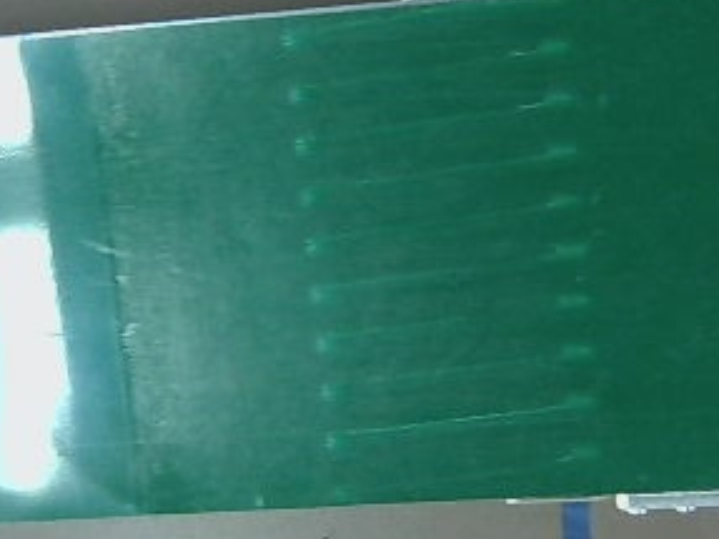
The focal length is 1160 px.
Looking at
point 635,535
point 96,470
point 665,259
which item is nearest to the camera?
point 665,259

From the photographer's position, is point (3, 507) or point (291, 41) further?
point (3, 507)

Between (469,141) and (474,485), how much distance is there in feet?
0.335

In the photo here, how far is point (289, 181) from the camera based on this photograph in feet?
1.131

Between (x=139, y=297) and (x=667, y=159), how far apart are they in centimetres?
16.3

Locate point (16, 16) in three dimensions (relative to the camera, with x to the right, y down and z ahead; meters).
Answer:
(-0.121, -0.089, 0.415)

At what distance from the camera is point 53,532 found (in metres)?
0.442

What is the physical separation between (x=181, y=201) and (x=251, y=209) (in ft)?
0.070

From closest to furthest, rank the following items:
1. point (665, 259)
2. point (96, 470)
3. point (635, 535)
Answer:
point (665, 259) < point (96, 470) < point (635, 535)

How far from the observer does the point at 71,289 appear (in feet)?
1.175

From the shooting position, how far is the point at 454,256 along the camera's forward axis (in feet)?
1.117

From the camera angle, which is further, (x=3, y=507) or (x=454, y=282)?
(x=3, y=507)

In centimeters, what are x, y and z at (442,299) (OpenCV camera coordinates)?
(2.5, 0.9, 34.2)

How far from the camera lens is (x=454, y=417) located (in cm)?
34.5

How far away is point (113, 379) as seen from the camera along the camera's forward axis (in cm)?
35.9

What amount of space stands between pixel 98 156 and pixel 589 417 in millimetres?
166

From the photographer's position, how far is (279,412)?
35.3cm

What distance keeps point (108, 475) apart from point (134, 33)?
0.439 feet

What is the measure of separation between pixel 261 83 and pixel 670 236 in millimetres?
127

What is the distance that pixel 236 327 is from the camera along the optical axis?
35.2 cm

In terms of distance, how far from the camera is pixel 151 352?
0.357 meters

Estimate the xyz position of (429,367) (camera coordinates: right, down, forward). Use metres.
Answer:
(0.021, 0.029, 0.345)

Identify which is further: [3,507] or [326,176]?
[3,507]
